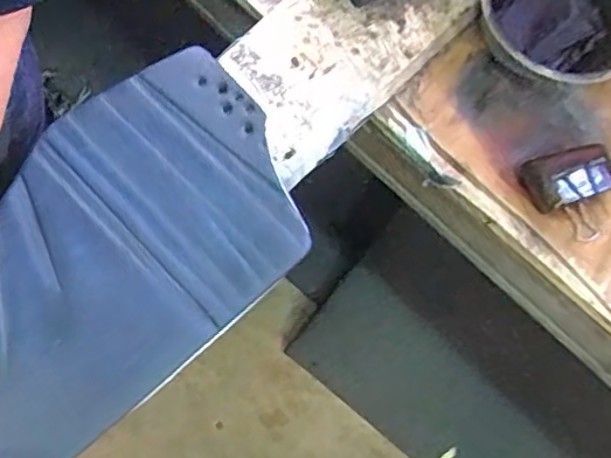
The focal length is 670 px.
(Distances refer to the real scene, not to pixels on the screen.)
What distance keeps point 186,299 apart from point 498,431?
1010 mm

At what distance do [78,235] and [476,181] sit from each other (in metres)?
0.346

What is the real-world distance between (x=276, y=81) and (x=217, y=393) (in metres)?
0.939

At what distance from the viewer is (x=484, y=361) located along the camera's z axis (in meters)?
1.323

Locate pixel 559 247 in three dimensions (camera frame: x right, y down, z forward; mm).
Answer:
(202, 16, 636)

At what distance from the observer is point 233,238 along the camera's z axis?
527mm

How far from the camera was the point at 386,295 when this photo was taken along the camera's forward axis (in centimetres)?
135.7

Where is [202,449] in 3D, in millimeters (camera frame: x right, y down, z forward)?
(-216, 449, 1352)

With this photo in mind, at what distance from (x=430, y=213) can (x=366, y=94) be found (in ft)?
0.512

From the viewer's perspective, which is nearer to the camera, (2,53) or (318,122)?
(2,53)

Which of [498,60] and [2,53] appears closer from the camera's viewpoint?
[2,53]

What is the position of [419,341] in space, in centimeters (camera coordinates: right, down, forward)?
(19.6, 21.2, 134.8)

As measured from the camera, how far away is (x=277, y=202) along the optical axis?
54.3cm

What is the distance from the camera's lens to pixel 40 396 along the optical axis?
1.541 ft

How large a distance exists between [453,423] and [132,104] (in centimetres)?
104.5

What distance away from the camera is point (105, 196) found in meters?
0.517

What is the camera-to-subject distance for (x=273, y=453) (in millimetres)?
1371

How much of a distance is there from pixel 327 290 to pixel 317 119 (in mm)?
832

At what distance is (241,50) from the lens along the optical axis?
59.1 cm

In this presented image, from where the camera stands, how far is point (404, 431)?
55.32 inches
